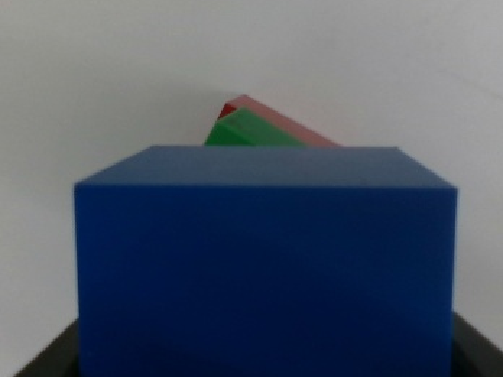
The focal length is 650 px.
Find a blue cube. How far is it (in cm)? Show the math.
Location: (266, 253)
Opposite edges: (80, 293), (451, 293)
Span in pixels = 451 - 80 = 371 px
True span ≈ 5.2 cm
Depth = focal length * true span / span in pixels = 650 * 5.2 / 371 = 9.1 cm
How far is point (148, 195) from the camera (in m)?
0.088
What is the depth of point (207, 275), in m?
0.089
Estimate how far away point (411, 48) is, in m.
0.256
